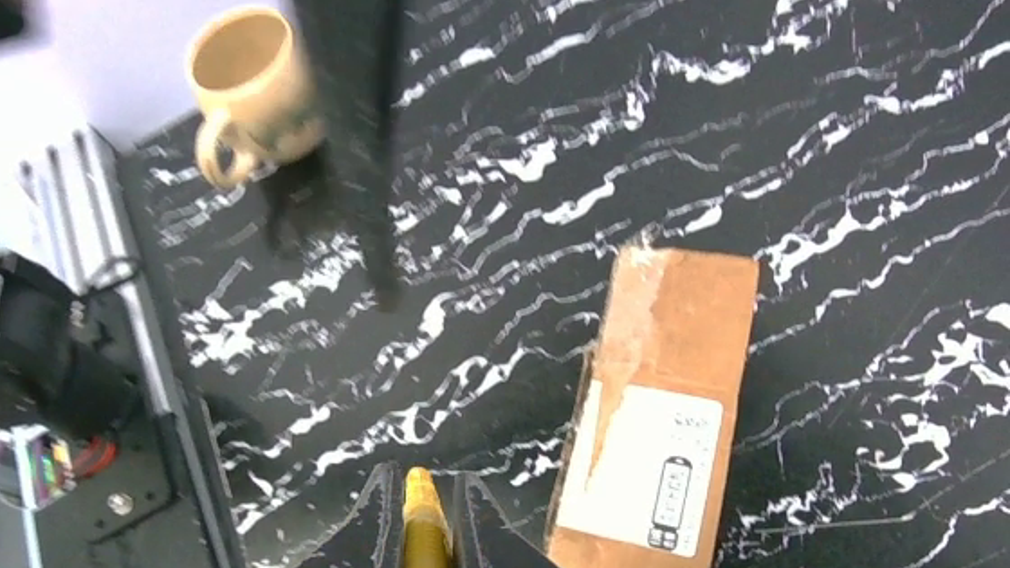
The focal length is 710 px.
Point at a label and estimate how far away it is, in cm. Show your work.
Position in the image: (642, 498)
Edge pixels: (625, 541), (658, 390)
Size in the image = √((658 - 625)² + (541 - 390)²) = 155 px
Physical size ≈ 7.6 cm
Distance from the camera = focal length × physical size / size in the image = 710 × 7.6 / 155 = 34.8 cm
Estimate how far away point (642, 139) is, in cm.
49.5
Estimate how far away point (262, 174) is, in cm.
58.4
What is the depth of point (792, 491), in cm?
38.0
